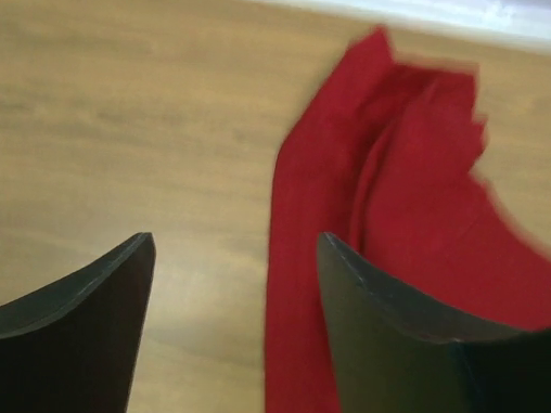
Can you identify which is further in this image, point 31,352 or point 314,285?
point 314,285

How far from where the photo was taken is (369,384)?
8.8 centimetres

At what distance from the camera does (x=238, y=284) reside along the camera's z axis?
1.083 feet

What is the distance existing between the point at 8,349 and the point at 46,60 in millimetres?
375

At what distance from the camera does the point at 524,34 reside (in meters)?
0.396

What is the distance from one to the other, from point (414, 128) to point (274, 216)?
125 mm

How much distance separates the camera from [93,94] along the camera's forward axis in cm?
35.7

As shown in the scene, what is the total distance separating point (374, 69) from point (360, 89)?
0.021m

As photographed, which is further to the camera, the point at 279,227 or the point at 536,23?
the point at 536,23

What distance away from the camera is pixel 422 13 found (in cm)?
39.5

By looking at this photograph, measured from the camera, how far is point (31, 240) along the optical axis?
327 mm

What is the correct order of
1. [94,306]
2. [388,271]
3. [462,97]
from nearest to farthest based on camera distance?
[94,306]
[388,271]
[462,97]

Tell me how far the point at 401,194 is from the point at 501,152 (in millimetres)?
115

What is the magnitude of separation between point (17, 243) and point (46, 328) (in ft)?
0.993

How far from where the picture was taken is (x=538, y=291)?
34.0cm

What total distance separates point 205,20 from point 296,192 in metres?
0.182

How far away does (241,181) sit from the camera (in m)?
0.348

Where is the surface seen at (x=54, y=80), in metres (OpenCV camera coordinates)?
(-0.194, -0.110, 0.357)

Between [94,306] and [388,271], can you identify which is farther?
[388,271]

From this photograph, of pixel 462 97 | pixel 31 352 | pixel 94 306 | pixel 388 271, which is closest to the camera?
pixel 31 352

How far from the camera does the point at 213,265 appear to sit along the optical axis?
33.2cm

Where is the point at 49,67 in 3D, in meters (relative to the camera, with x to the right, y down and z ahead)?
(-0.201, -0.123, 0.360)

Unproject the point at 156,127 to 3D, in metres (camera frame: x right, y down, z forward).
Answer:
(-0.101, -0.067, 0.354)
